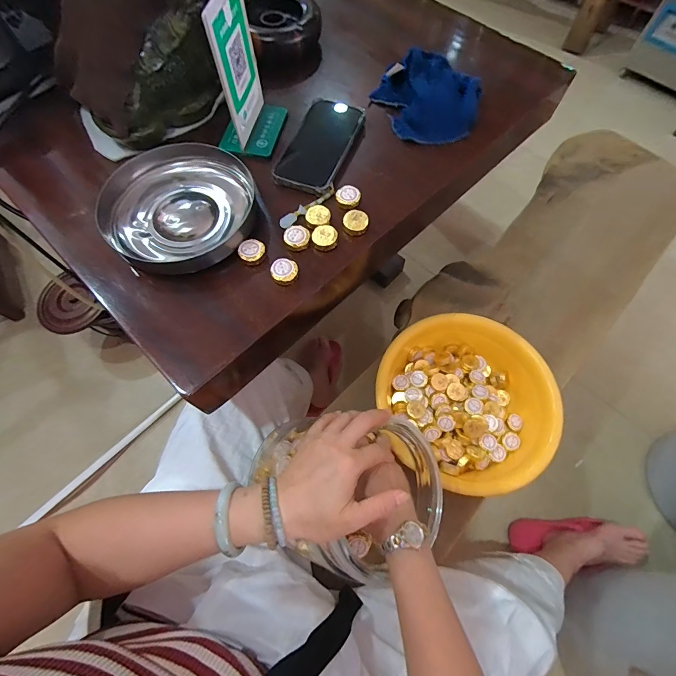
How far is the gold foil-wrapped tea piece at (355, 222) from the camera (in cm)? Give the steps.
Edge pixels: (355, 208), (355, 236)
True span ≈ 3.4 cm
Span in pixels = 236 - 208 = 28 px
Focal length ≈ 350 px
Distance from the camera = focal length × true span / span in pixels = 350 × 3.4 / 28 = 42.5 cm
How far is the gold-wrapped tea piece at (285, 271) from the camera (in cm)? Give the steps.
Edge pixels: (269, 270), (298, 270)
True span ≈ 3.3 cm
Span in pixels = 298 - 269 = 29 px
Distance from the camera = focal length × true span / span in pixels = 350 × 3.3 / 29 = 39.8 cm
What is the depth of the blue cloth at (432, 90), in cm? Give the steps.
Edge pixels: (384, 73), (471, 130)
True span ≈ 15.2 cm
Span in pixels = √((471 - 384)² + (130 - 73)²) = 104 px
Distance from the camera = focal length × true span / span in pixels = 350 × 15.2 / 104 = 51.2 cm
